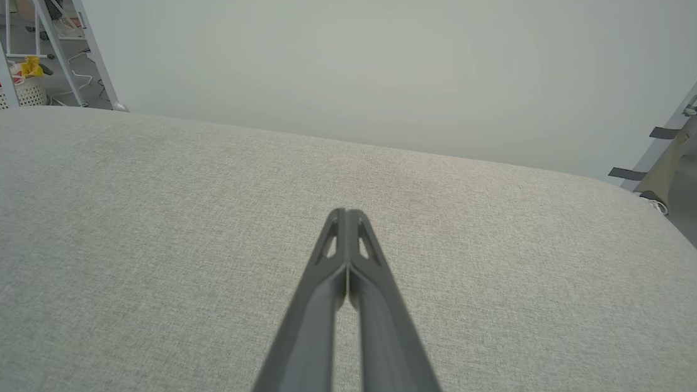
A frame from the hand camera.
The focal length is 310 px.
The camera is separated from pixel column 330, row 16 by 21.4 in.
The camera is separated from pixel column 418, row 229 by 12.4 in.
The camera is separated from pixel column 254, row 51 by 24.0 in.
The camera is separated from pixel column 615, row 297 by 10.9 in.
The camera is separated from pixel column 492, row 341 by 9.1 in.
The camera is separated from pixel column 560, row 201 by 15.1 in.
